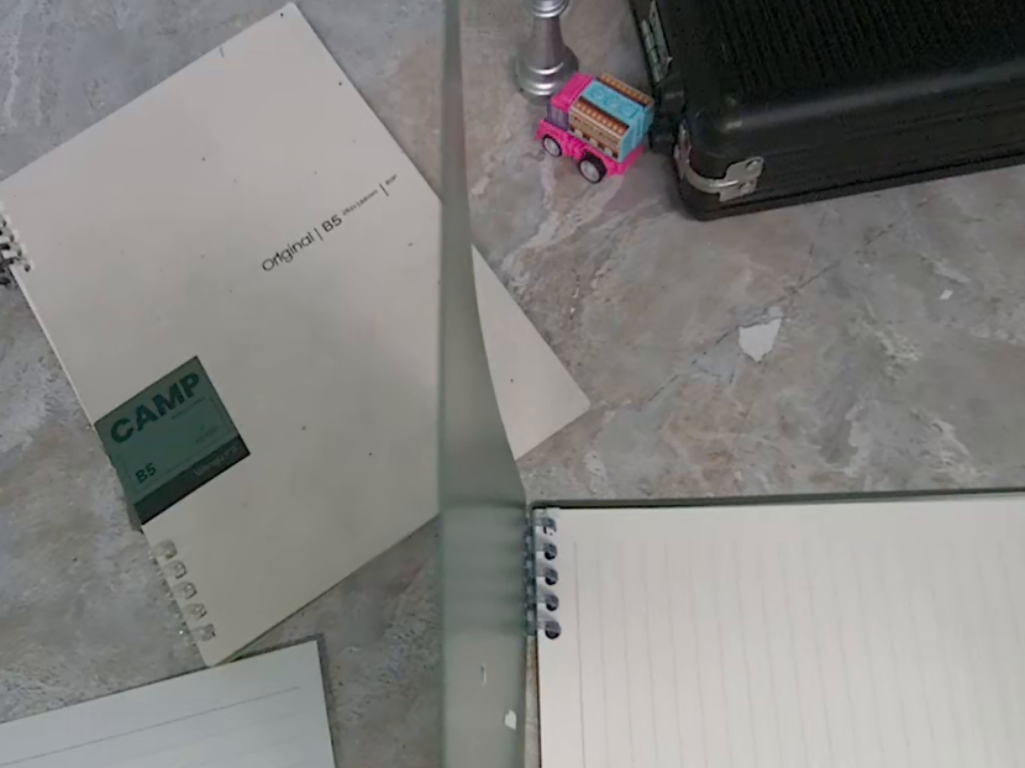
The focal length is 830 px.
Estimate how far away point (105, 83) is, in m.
0.44
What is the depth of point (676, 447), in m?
0.34
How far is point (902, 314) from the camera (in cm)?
35.2
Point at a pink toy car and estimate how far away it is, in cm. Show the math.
Location: (598, 116)
Edges: (550, 100), (641, 151)
Apparent size = √((641 − 550)² + (151 − 100)²) = 104 px
Real size ≈ 4.7 cm
Depth = focal length × real size ÷ apparent size = 830 × 4.7 ÷ 104 = 37.5 cm
